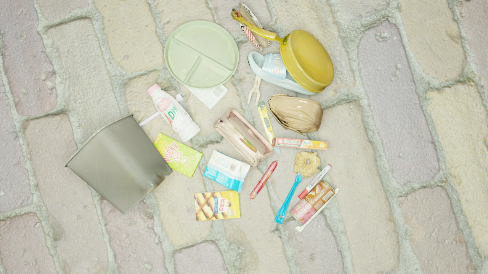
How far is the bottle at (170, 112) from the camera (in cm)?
107.7
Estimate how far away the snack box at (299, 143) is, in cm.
106.9
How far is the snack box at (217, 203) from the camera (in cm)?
109.9
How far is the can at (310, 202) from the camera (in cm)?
107.8
